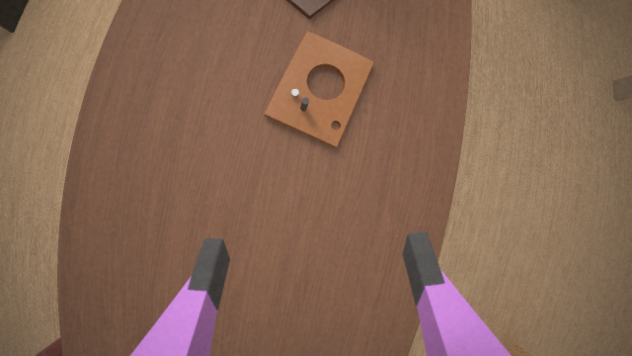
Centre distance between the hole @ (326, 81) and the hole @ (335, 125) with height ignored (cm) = 5.7
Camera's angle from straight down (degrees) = 6
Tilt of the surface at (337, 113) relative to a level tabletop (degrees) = 0
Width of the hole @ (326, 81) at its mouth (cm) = 4.8
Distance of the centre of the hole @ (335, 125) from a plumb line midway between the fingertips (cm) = 10.8
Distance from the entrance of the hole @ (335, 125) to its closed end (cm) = 0.8
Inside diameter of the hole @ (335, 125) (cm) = 1.2
